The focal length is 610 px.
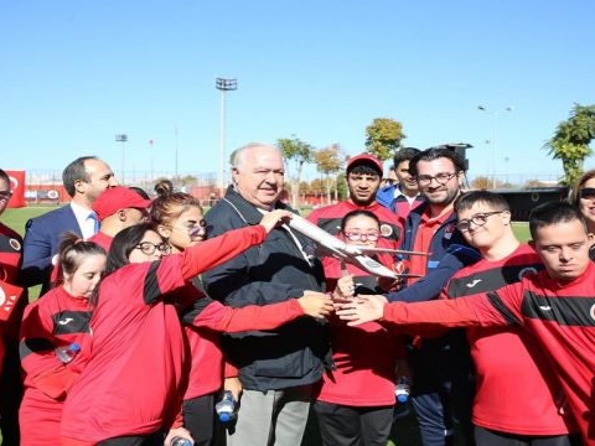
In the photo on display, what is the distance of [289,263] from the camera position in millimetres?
3841

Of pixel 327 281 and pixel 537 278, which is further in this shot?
pixel 327 281

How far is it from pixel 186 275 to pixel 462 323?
1.62m

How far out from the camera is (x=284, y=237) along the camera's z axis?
3889 millimetres

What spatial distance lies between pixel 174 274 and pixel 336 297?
43.0 inches

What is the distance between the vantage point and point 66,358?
11.5ft

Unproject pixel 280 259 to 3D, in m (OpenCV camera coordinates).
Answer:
(-0.11, 0.23, 3.82)

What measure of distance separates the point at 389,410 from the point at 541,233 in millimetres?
1708

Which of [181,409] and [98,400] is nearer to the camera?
[98,400]

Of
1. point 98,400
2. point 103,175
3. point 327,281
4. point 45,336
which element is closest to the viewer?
point 98,400

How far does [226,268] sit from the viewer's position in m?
3.71

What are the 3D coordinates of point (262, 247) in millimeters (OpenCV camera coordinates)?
(-220, 150, 3758)

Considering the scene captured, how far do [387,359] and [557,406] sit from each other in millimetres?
1180

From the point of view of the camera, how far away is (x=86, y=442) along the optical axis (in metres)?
2.94

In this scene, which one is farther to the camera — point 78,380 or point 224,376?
point 224,376

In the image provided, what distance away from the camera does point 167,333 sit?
321 cm

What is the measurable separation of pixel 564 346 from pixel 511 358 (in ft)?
1.10

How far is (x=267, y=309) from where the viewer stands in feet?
11.6

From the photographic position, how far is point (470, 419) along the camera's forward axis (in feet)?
13.2

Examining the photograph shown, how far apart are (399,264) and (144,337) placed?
2224mm

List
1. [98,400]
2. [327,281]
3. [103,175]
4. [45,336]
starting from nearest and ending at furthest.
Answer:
[98,400] < [45,336] < [327,281] < [103,175]

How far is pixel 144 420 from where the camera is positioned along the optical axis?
304 cm

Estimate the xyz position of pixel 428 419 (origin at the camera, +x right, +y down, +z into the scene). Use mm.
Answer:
(985, 1484, 4617)
